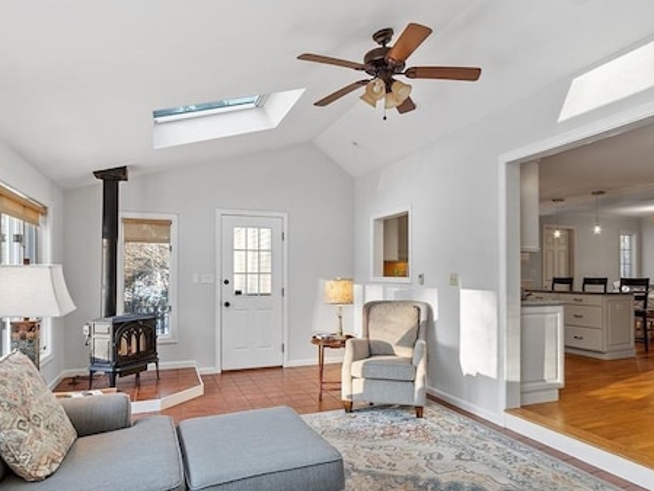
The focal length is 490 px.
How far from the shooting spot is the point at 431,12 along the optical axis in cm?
315

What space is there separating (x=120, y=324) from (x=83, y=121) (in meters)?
1.95

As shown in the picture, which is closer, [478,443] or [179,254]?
[478,443]

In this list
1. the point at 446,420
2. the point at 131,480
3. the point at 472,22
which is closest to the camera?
the point at 131,480

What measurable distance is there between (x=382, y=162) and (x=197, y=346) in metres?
3.15

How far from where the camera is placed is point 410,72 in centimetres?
306

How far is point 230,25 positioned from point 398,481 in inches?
106

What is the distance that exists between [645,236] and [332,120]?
8796mm

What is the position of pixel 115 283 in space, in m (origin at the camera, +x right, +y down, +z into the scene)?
(-2.16, 0.40, 5.22)

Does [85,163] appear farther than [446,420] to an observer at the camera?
Yes

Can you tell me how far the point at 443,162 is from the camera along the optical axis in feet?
15.4

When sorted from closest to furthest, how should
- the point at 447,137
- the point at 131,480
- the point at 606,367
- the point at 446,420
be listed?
the point at 131,480
the point at 446,420
the point at 447,137
the point at 606,367

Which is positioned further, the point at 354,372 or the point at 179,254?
the point at 179,254

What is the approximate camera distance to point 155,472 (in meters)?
1.87

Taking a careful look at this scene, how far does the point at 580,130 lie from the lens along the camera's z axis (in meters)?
3.13

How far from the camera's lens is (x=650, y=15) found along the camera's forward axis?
8.59ft

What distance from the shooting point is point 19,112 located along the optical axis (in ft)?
10.3

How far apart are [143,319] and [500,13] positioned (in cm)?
411

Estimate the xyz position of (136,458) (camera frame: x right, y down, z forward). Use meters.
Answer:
(-0.77, 0.86, 2.01)

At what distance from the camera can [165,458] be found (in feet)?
6.61

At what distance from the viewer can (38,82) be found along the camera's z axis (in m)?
2.77

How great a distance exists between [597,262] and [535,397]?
7.17m

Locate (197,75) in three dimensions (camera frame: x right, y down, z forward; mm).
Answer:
(-805, -1070, 3201)
